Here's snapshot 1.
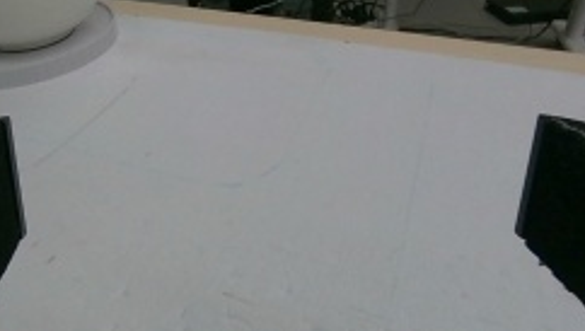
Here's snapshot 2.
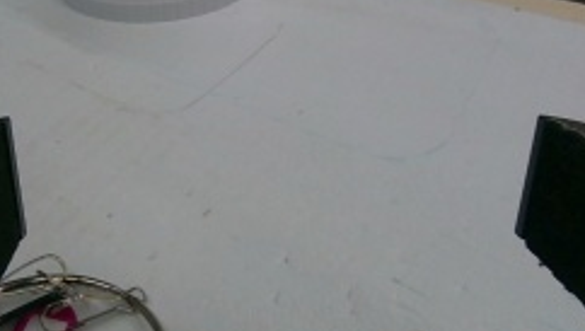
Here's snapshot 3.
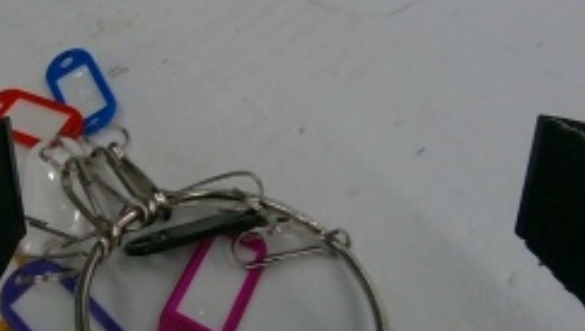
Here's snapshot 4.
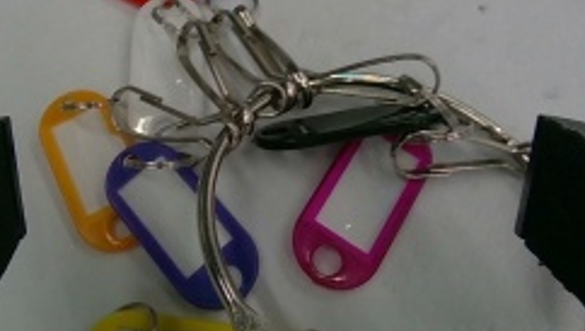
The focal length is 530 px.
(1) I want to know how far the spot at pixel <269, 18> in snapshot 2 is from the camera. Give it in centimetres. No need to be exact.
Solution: 37 cm.
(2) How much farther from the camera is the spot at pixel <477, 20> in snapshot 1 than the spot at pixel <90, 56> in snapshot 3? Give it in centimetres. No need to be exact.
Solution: 182 cm.
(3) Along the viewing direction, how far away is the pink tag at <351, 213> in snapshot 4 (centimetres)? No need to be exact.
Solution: 14 cm.
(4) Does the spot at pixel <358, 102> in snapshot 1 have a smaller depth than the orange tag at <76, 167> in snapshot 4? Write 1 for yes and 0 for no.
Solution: 0
